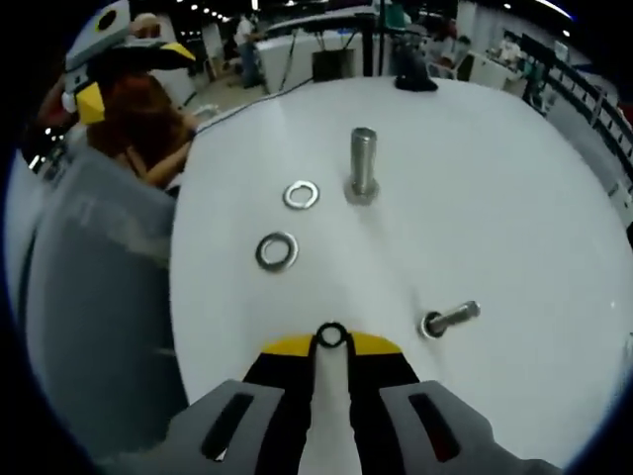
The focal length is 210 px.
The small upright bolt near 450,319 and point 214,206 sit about 237 mm from each other.
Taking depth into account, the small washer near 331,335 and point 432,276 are 88 mm apart.
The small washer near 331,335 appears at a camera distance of 133 mm.
